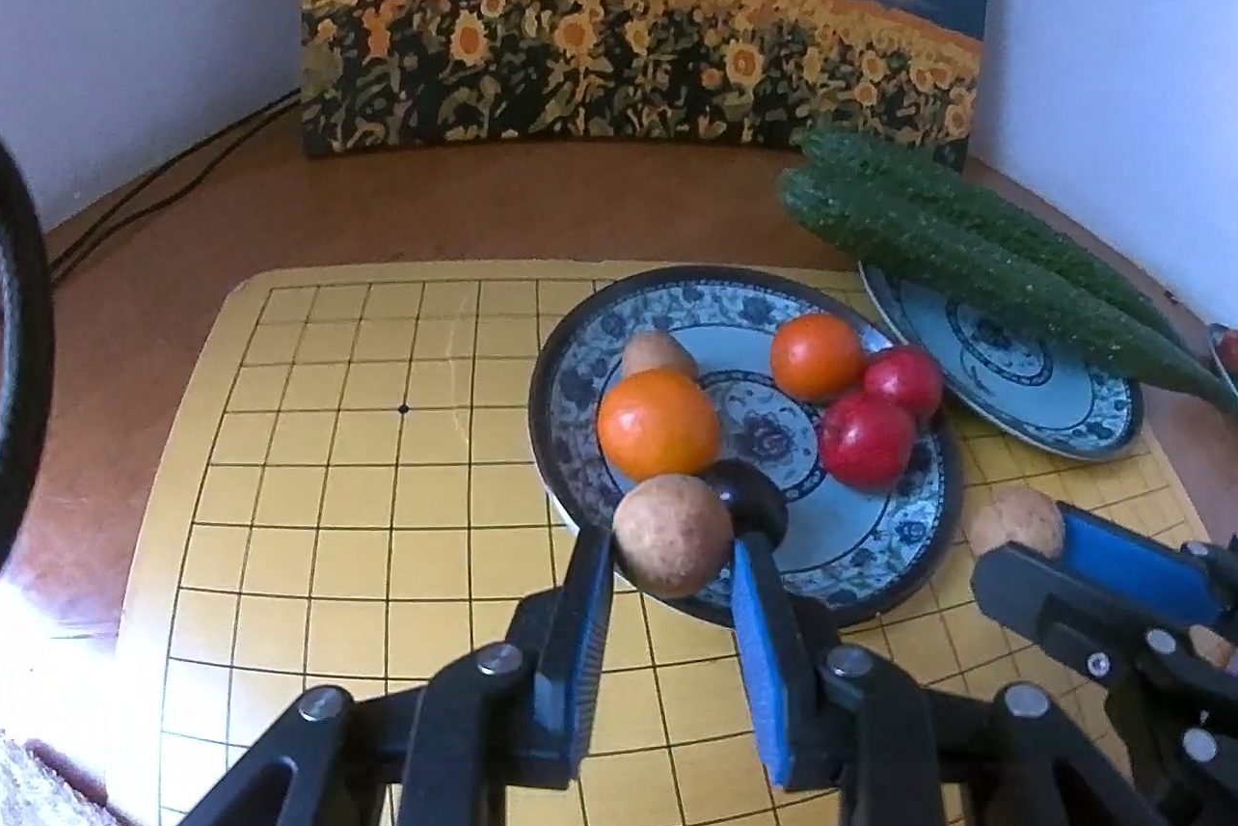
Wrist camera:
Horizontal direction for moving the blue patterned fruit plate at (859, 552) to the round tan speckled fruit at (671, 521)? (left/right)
Left

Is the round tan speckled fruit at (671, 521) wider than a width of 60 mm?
No

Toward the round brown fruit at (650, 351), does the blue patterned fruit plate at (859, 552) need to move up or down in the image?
Up

